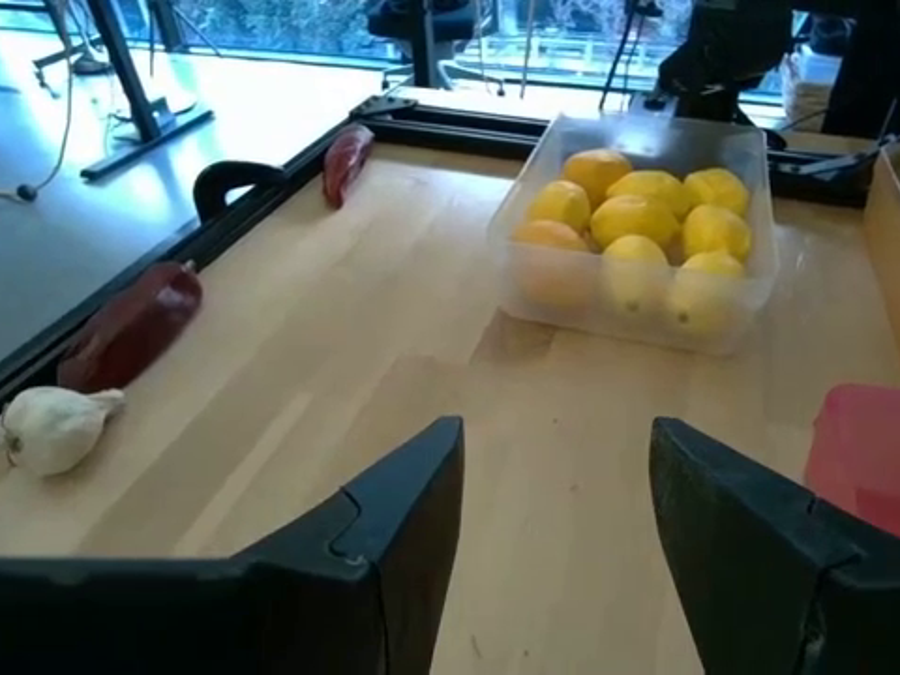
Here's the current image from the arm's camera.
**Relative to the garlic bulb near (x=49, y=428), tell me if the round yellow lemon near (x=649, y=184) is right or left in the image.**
Right

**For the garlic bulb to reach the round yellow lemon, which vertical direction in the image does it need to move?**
Up

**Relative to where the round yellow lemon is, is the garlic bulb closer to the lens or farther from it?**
Closer

